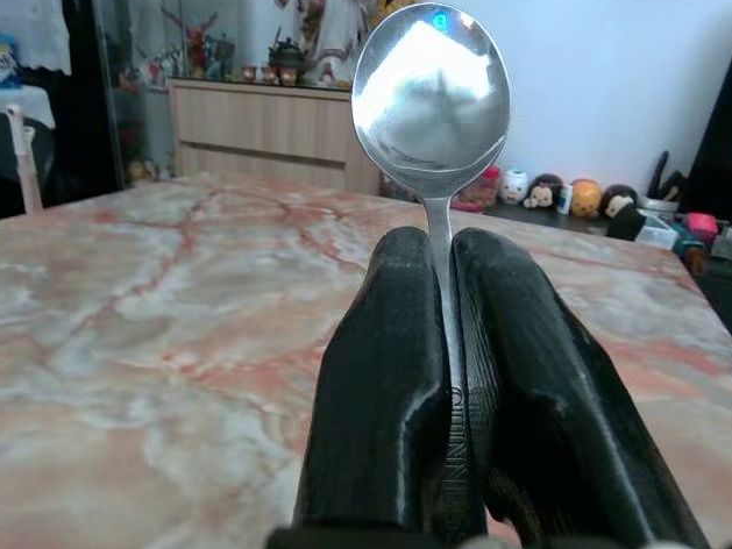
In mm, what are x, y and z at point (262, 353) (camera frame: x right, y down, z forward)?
(-86, 65, 391)

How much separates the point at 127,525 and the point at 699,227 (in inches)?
58.99

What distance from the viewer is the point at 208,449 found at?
0.288m

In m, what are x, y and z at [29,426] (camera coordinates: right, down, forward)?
(-0.213, 0.096, 0.300)

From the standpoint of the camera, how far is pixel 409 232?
3.68 inches

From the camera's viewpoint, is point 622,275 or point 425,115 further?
point 622,275

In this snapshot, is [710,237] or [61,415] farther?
[710,237]

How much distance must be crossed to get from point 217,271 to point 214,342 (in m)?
0.158

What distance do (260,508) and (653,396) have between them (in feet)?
1.019

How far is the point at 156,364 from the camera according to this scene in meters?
0.367

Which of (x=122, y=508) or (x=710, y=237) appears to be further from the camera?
(x=710, y=237)

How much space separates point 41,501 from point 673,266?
75.7 centimetres

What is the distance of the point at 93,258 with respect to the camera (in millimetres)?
554

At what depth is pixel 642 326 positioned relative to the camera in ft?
1.605

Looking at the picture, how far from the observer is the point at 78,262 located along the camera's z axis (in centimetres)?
54.4

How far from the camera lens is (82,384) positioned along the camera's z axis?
0.340 meters

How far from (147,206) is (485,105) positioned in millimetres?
783

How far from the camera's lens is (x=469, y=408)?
6.9cm

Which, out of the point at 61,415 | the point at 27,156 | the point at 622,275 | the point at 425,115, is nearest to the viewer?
the point at 425,115

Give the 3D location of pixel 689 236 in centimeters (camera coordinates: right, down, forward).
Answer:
(87.1, -10.2, 125.6)

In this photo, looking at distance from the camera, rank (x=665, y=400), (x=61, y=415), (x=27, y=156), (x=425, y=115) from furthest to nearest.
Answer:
1. (x=27, y=156)
2. (x=665, y=400)
3. (x=61, y=415)
4. (x=425, y=115)

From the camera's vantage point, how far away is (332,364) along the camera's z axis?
2.53 inches

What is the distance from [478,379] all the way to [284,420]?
27.4cm
